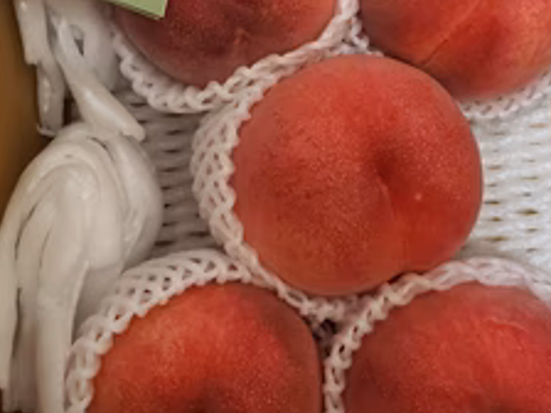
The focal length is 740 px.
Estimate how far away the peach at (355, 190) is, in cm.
26.6
